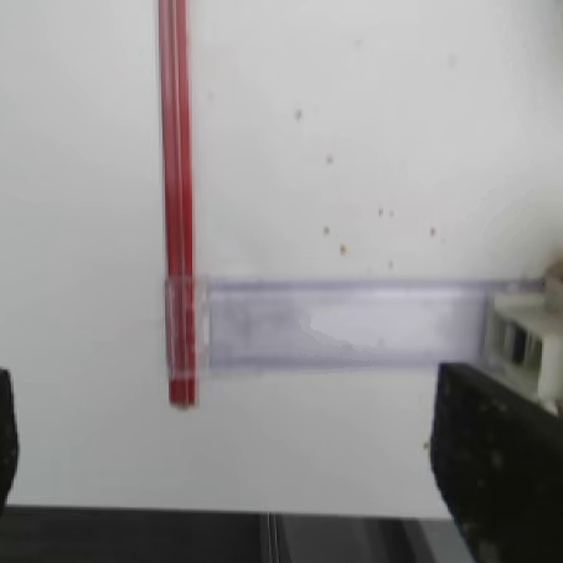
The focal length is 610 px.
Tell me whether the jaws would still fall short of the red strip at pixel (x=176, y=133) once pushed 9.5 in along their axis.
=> nope
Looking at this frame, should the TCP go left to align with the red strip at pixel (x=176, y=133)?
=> yep
